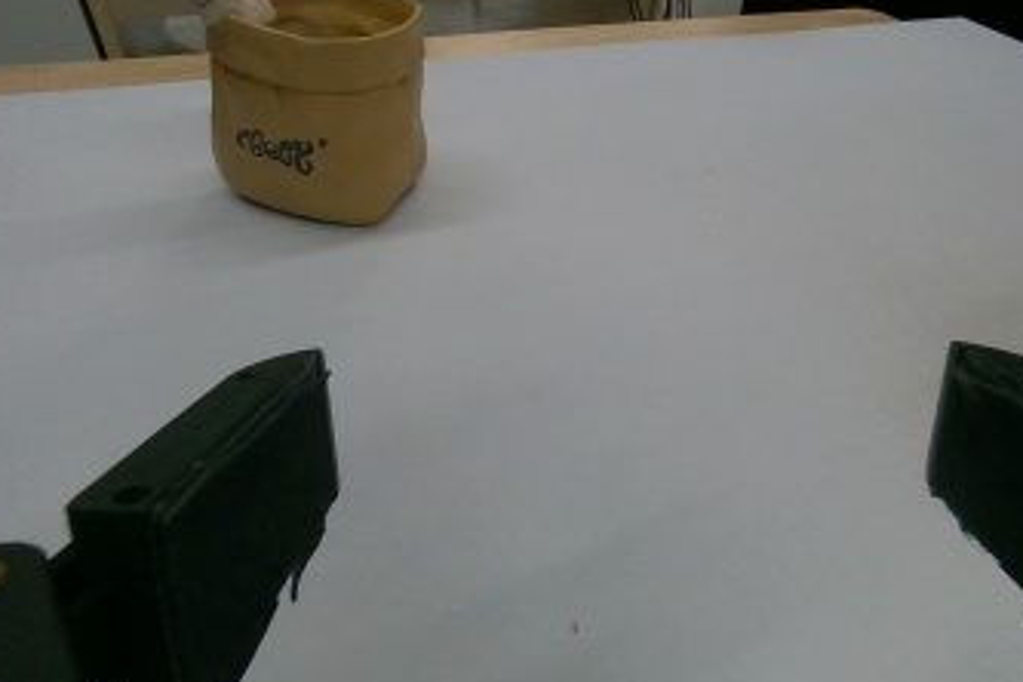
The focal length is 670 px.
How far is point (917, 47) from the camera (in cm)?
54.7
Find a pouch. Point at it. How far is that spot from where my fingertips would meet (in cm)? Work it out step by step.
Where the fingertips would meet: pixel (619, 379), depth ~ 11.4 cm
Pouch: pixel (321, 96), depth ~ 23.9 cm
Ahead = object depth - fingertip depth = 23.9 - 11.4 = 12.5 cm
Right of the fingertips ~ -9.7 cm
Down from the fingertips ~ -9.3 cm
Distance = sqrt(ahead**2 + right**2 + down**2) = sqrt(12.5**2 + (-9.7)**2 + (-9.3)**2) = 18.4 cm
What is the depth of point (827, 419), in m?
0.225
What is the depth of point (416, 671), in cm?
15.4
